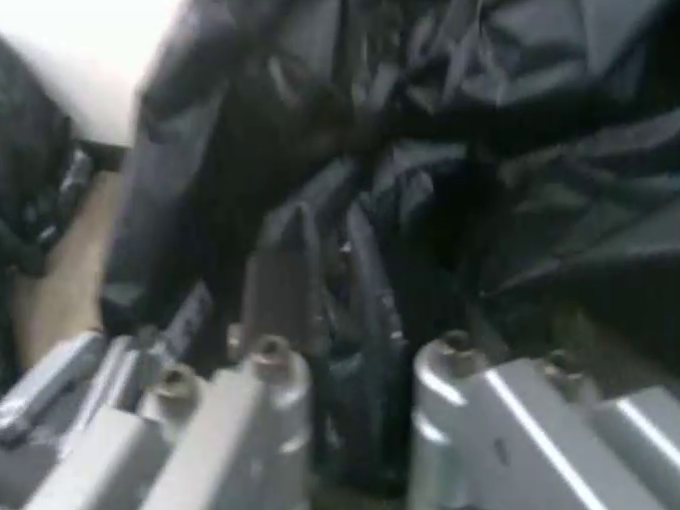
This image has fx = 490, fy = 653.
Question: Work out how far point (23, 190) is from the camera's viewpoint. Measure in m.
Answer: 0.536 m.

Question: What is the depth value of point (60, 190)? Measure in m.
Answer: 0.576 m, roughly.

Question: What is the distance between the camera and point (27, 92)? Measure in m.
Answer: Its depth is about 0.533 m.

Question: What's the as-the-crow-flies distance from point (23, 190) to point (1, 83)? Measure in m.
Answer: Around 0.094 m, point to point.

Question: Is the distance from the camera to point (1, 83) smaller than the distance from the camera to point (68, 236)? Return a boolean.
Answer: True

